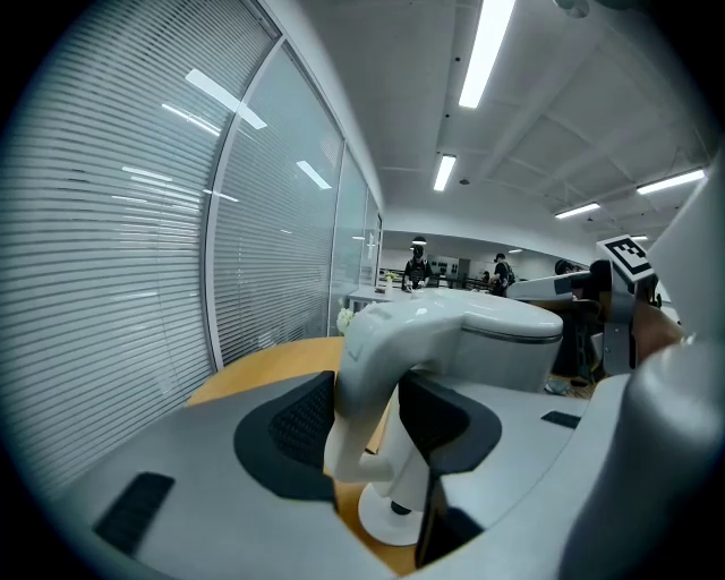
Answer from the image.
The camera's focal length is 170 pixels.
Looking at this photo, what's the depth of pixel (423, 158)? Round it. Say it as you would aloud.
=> Two hundred fifty-six centimetres
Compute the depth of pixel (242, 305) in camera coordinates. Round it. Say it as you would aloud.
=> Sixty-three centimetres
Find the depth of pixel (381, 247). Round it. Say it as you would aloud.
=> Three hundred eighty-six centimetres
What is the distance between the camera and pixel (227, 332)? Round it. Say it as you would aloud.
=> Fifty-six centimetres
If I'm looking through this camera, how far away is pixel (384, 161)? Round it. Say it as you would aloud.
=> Two hundred seventy-two centimetres
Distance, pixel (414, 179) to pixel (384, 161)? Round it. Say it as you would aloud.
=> Eighty-eight centimetres
